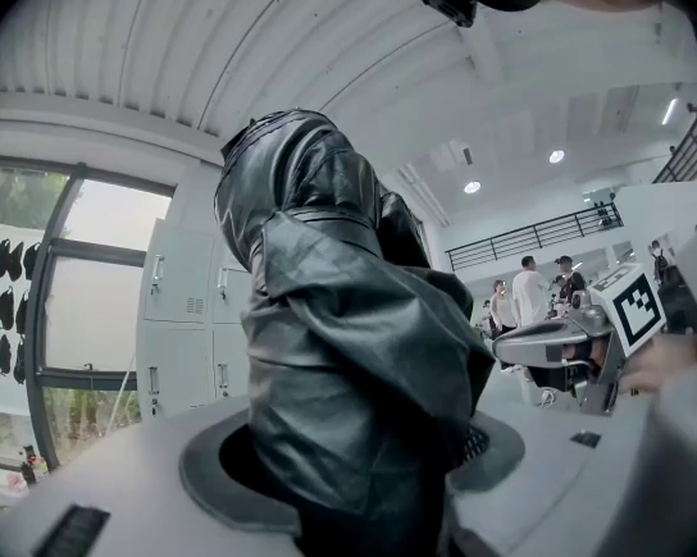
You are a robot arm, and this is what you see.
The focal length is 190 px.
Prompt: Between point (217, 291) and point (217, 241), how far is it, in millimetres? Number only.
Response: 254

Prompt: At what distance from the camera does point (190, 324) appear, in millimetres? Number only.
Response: 679

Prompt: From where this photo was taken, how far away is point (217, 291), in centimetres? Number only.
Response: 81.0

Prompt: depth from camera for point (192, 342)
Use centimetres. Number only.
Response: 66.4

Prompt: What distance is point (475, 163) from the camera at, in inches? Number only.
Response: 161.6

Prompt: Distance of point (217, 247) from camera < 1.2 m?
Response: Yep.

